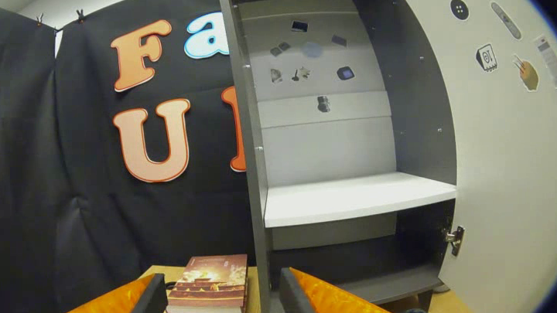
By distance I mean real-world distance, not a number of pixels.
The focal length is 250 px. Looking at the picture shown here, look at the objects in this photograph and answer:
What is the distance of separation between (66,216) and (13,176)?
29.2 cm

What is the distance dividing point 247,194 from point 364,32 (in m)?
0.715

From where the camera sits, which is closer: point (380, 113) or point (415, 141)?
point (415, 141)

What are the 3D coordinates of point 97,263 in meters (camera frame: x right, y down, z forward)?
(-0.718, 0.515, 0.730)

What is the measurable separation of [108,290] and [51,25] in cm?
159.4

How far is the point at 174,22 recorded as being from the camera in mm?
788

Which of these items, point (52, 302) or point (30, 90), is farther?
point (30, 90)

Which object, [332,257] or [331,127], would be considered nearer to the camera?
[332,257]

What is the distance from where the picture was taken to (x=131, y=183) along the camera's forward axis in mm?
807

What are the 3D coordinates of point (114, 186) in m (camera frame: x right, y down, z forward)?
(-0.635, 0.135, 0.810)

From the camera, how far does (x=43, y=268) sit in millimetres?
487

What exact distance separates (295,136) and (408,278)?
1.581 feet

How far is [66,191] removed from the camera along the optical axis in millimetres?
707

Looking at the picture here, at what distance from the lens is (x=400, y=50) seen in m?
0.511

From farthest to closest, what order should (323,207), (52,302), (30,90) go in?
(30,90), (52,302), (323,207)

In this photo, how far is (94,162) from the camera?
2.588 feet

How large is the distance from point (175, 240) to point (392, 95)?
36.56 inches

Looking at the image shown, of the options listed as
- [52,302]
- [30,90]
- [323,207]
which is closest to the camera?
[323,207]

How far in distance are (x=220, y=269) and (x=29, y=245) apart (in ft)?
2.280

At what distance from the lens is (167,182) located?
2.649 ft

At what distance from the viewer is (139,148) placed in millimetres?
793

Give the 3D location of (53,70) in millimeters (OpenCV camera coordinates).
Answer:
(-952, -463, 689)

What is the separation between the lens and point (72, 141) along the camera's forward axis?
2.428 feet
